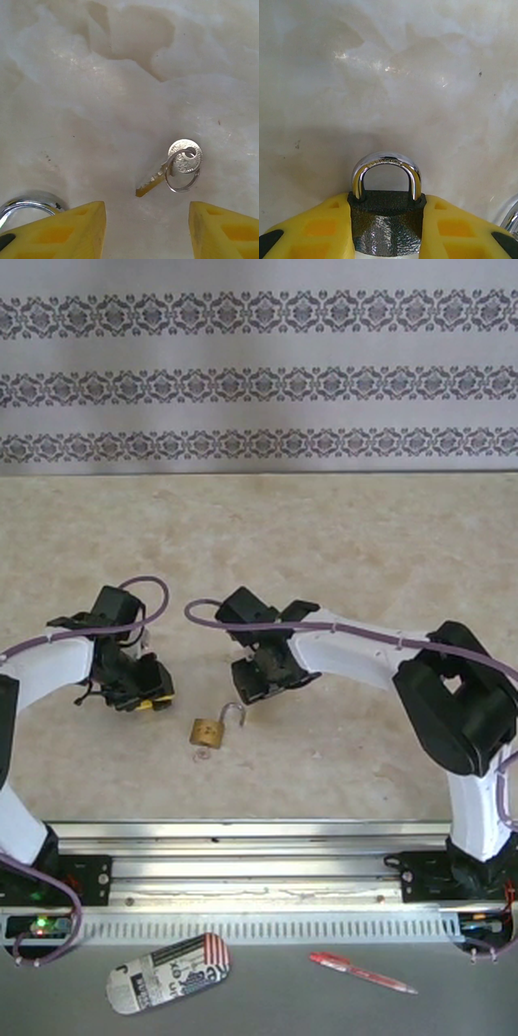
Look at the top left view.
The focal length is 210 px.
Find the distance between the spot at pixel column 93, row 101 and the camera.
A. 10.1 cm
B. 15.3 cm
A
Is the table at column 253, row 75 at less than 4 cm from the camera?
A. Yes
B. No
B
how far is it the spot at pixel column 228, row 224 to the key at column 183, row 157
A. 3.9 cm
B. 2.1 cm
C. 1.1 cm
A
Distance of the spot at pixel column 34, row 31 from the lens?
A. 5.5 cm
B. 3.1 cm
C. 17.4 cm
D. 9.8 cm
D
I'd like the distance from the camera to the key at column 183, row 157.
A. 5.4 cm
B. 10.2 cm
B
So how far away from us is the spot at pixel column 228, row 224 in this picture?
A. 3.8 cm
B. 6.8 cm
B
